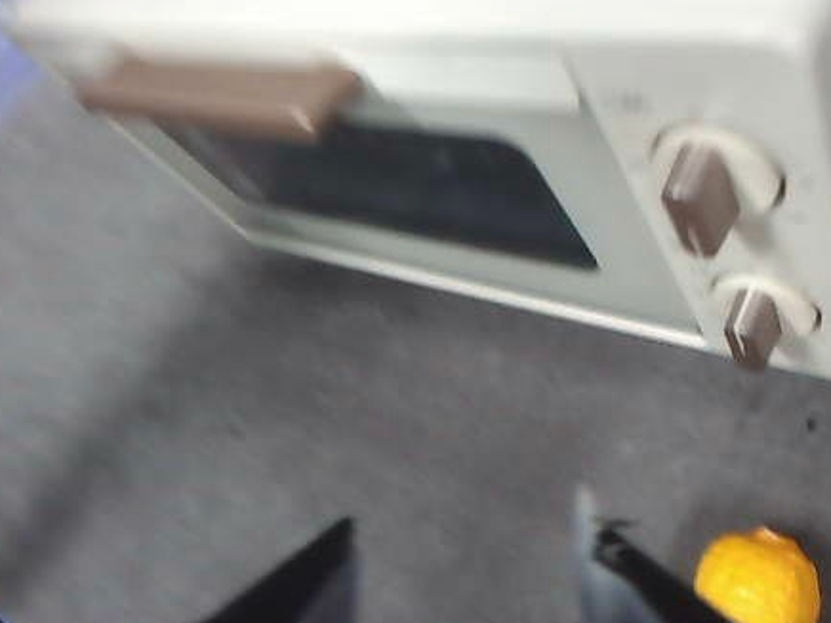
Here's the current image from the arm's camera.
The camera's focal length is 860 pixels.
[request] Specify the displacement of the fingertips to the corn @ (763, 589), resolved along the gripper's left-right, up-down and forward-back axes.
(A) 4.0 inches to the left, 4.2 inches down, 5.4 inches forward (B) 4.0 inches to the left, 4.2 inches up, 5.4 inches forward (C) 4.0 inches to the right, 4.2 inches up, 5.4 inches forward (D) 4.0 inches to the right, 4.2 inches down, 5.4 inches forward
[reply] D
